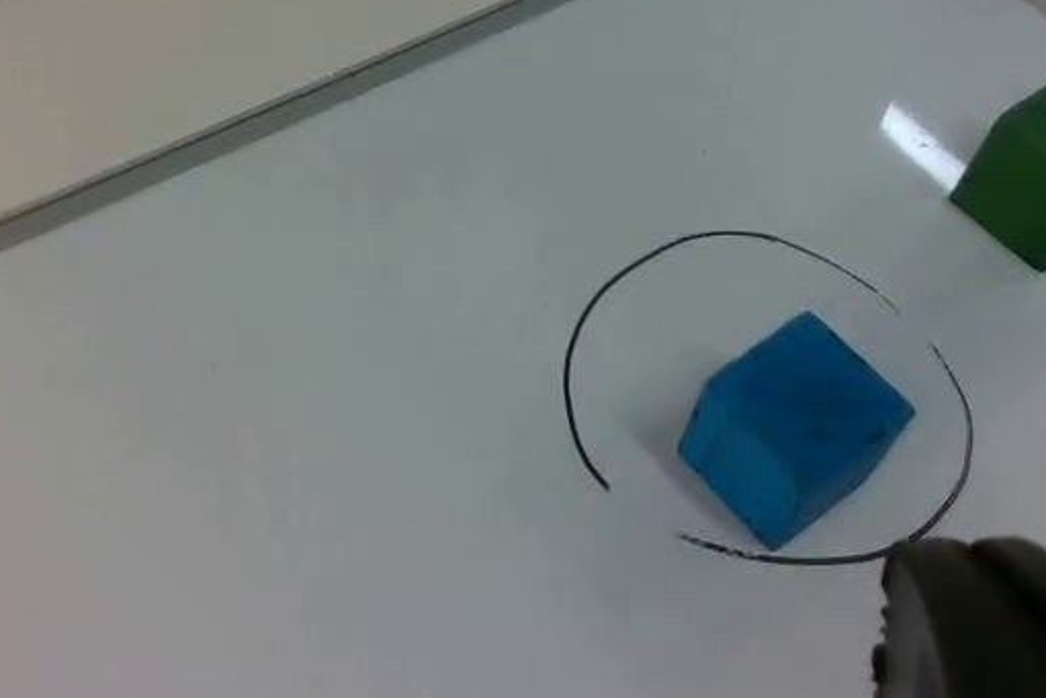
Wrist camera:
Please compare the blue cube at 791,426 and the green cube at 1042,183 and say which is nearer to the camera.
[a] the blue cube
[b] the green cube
a

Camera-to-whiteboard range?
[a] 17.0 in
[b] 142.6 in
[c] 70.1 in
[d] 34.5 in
a

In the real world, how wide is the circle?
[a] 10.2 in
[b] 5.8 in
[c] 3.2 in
b

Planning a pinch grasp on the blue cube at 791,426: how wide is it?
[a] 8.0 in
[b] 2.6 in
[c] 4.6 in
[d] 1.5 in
b

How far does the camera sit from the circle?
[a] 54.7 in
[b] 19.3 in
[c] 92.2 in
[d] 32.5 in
b

